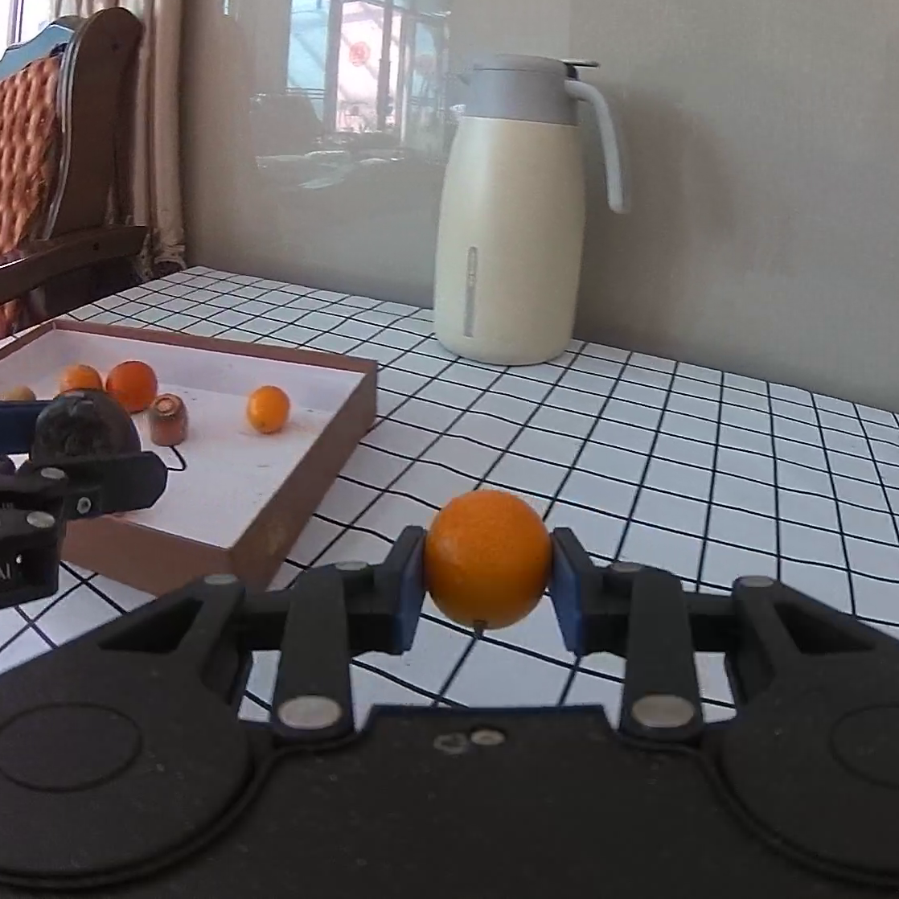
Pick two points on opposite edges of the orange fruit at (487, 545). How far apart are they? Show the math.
Actual span ≈ 2.8 cm
Edges: (487, 490), (487, 628)
Span in the image = 628 - 490 = 138 px
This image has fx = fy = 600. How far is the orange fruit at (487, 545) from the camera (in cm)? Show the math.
Depth = focal length * actual span / span in the image = 600 * 2.8 / 138 = 12.2 cm
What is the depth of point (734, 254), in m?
0.545
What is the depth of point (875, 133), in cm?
44.1
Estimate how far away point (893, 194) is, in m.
0.455
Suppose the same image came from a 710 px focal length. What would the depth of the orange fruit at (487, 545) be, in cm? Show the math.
Depth = focal length * actual span / span in the image = 710 * 2.8 / 138 = 14.4 cm
